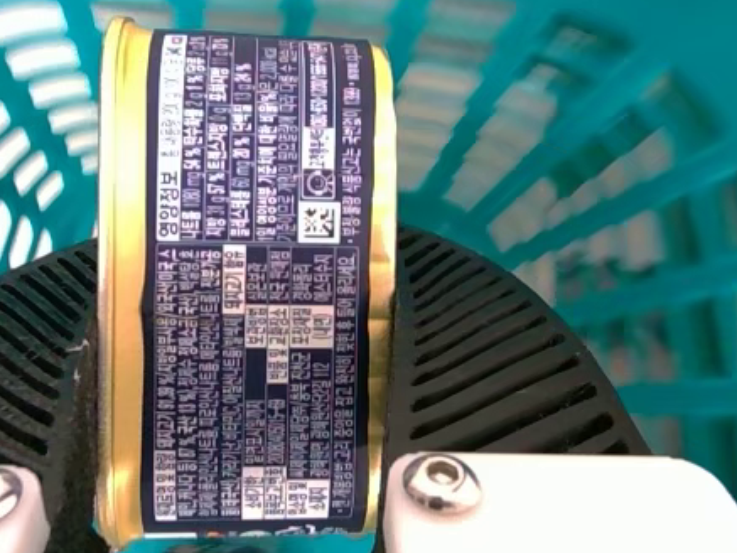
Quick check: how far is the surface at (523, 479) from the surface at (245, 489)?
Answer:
53 mm
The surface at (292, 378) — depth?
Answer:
108 mm
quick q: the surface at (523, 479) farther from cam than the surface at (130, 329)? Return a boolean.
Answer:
False
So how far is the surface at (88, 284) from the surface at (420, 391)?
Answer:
60 mm
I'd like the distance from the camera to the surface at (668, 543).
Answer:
67 mm
